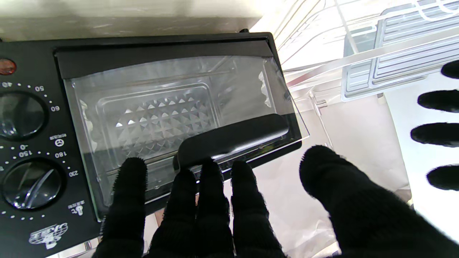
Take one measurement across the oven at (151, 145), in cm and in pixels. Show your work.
Physical size: about 18.0 cm
Edges: (148, 36), (154, 211)
Size in pixels = sqrt((154 - 148)^2 + (211 - 36)^2) = 175 px
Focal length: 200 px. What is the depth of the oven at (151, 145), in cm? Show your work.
Distance = focal length * physical size / size in pixels = 200 * 18.0 / 175 = 20.6 cm
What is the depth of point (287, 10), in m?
0.28
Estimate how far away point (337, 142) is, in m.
0.80
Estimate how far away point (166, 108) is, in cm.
21.6
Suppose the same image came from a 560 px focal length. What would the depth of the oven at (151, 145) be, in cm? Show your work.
Distance = focal length * physical size / size in pixels = 560 * 18.0 / 175 = 57.6 cm
